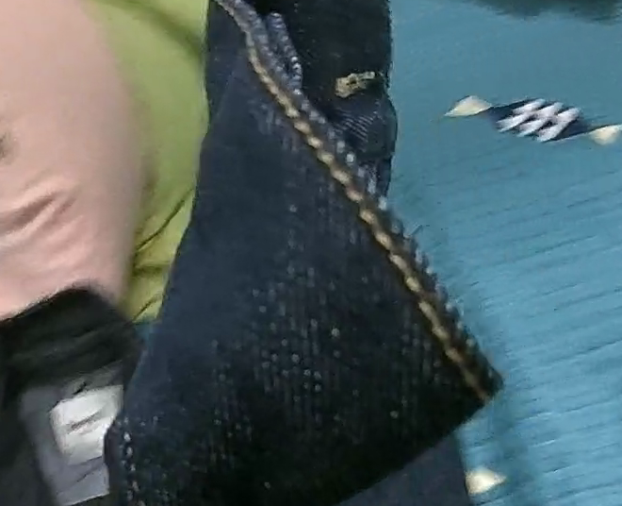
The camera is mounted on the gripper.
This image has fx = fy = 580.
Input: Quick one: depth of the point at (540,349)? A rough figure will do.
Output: 37 cm from the camera.
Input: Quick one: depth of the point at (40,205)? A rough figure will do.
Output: 34 cm from the camera.
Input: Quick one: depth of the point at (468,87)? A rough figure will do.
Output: 61 cm from the camera.
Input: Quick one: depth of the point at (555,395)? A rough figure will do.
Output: 34 cm from the camera.
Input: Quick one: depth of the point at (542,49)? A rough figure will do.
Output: 63 cm from the camera.
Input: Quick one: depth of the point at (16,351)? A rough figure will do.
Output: 35 cm from the camera.
